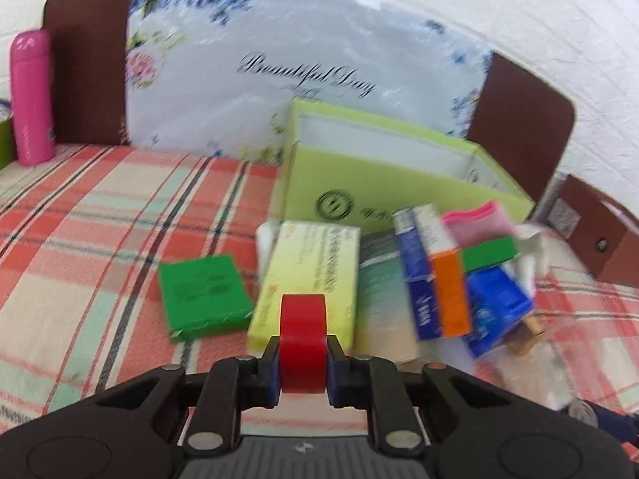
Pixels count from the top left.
Need to know the nearer one: the lime-green cardboard box seen at (352, 167) or the green box seen at (206, 301).

I'd say the green box.

Need to know the nearer one: the red tape roll seen at (302, 347) or the woven plaid cloth seen at (56, 311).

I'd say the red tape roll.

What does the green box seen at (206, 301) measure across? Report lengths in centimetres.

roughly 5.7 centimeters

Quick one: is the red tape roll seen at (302, 347) under 4.2 centimeters wide? Yes or no?

yes

Check the length of the red tape roll seen at (302, 347). Report lengths in centimetres.

Approximately 4.0 centimeters.

